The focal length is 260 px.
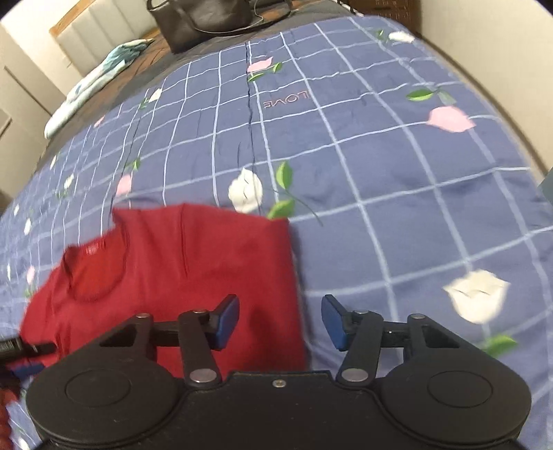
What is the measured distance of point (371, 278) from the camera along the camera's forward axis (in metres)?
0.186

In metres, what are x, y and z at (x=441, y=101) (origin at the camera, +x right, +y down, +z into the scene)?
(0.185, -0.155, 0.219)

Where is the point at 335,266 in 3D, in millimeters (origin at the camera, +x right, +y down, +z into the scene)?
(44, 22, 198)

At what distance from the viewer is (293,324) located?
180mm

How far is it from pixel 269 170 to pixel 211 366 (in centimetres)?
22.2

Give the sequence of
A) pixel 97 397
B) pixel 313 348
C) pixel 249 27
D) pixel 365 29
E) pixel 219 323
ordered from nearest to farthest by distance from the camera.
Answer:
1. pixel 97 397
2. pixel 219 323
3. pixel 313 348
4. pixel 365 29
5. pixel 249 27

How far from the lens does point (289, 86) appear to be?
30.7cm

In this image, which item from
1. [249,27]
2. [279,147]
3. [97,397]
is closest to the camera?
[97,397]

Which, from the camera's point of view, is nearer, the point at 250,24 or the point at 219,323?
the point at 219,323

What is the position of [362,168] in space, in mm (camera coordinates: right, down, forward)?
(76, -64, 222)

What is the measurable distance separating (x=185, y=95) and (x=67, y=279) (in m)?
0.371

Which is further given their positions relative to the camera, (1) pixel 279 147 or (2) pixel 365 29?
(2) pixel 365 29

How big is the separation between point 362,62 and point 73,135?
40.97 inches

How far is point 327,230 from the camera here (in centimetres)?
21.2

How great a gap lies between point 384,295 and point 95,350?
0.592ft

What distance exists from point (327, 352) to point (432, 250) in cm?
11.3

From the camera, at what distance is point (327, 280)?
197mm

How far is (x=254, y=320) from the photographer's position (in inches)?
7.44

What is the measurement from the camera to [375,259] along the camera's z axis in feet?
0.623

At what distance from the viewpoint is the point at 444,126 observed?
20.5 cm

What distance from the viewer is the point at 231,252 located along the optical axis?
227mm

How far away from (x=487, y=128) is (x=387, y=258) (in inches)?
7.64

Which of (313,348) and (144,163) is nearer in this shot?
(313,348)
